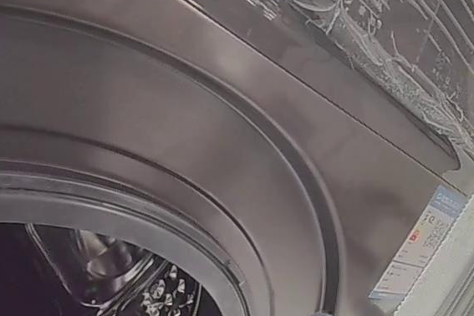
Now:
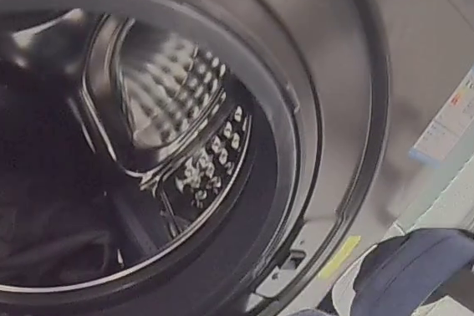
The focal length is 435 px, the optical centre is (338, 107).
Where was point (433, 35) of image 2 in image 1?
[383, 182]
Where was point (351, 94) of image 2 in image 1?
[301, 254]
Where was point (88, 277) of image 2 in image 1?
out of view
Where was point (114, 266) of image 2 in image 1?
out of view
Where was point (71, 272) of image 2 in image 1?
out of view
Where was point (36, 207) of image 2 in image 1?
out of view
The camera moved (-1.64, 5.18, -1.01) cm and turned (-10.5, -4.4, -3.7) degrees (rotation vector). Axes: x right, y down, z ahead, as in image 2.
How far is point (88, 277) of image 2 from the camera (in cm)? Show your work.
Same point in image 1: out of view, so can't triangulate
Depth ~ 34.1 cm
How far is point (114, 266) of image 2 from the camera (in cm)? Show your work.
Same point in image 1: out of view, so can't triangulate
Depth ~ 35.5 cm
